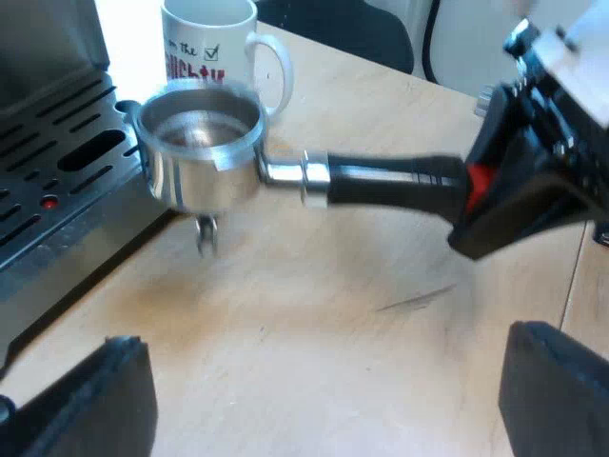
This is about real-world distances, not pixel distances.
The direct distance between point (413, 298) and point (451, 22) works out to 1154 mm.
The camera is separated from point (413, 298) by 414 mm.
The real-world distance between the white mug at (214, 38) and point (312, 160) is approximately 240 mm.
